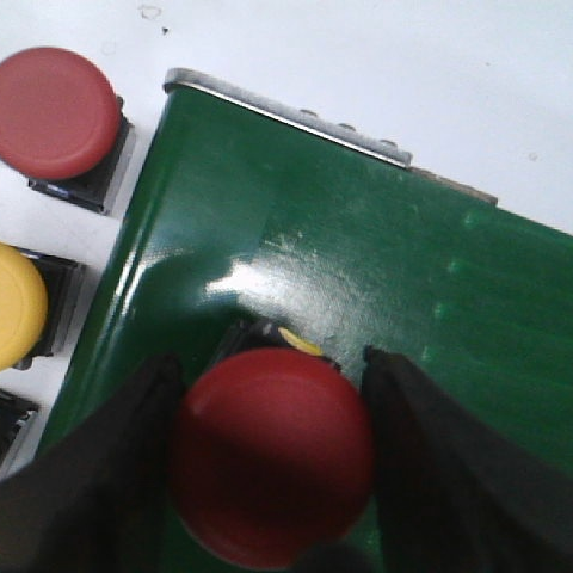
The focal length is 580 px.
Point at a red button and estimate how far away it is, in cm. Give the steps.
Location: (271, 467)
Edges: (209, 551), (334, 363)
Span in pixels = sqrt((334 - 209)^2 + (551 - 363)^2) = 226 px
Actual span: about 4.1 cm
Distance from the camera = focal length * actual span / span in pixels = 580 * 4.1 / 226 = 10.5 cm
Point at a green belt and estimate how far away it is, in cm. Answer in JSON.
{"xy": [460, 345], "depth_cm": 18.7}
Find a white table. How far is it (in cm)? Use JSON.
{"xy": [387, 59], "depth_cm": 26.2}
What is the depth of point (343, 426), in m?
0.109
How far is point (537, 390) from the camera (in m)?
0.190
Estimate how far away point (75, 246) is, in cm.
23.9
